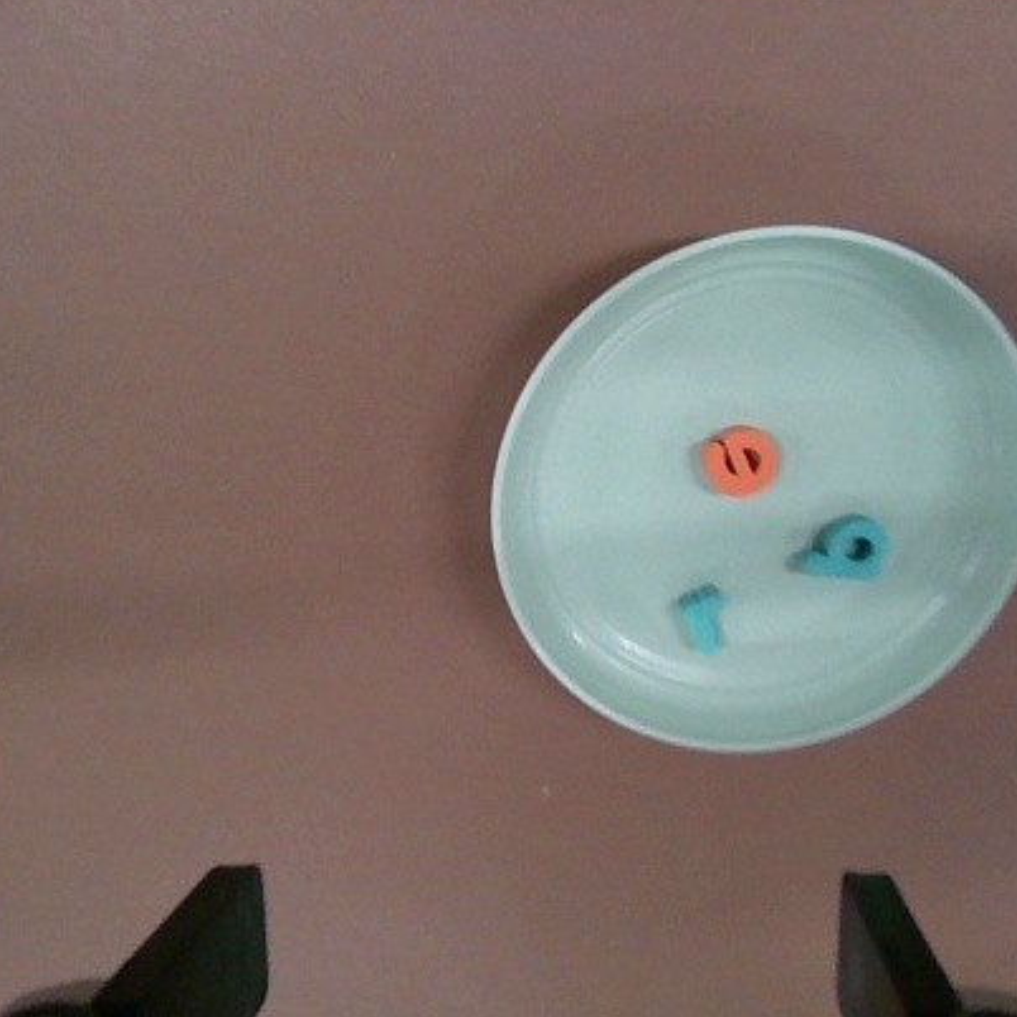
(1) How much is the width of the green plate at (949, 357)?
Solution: around 19.8 cm
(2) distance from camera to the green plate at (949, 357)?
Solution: around 34.3 cm
